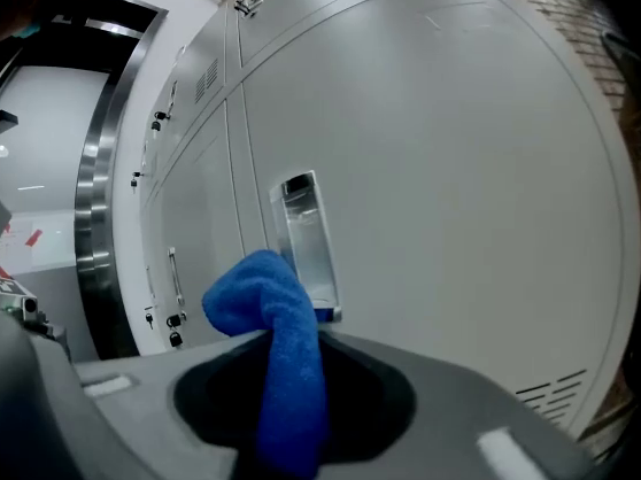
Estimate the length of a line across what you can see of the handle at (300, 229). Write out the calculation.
Real size ≈ 10.4 cm
Opposite edges: (292, 176), (314, 309)
Size in the image = √((314 - 292)² + (309 - 176)²) = 135 px
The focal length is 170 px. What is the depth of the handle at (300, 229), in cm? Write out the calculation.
Distance = focal length · real size / size in the image = 170 · 10.4 / 135 = 13.1 cm
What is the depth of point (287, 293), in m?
0.102
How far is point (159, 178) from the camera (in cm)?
33.8
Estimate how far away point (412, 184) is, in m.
0.087
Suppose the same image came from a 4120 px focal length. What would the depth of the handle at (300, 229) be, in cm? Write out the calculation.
Distance = focal length · real size / size in the image = 4120 · 10.4 / 135 = 317.4 cm
